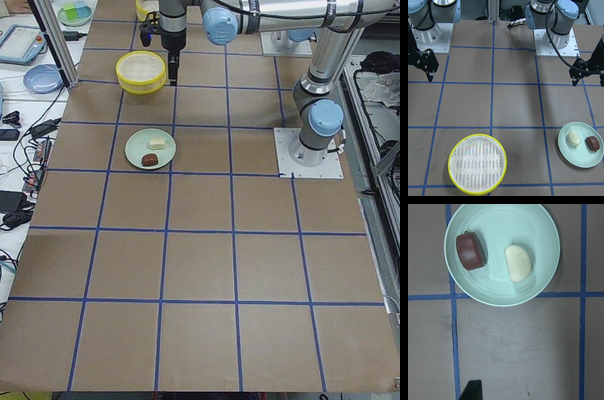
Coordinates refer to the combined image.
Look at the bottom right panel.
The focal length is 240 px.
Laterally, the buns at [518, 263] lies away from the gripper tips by 4.3 centimeters to the left.
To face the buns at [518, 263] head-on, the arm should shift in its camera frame up.
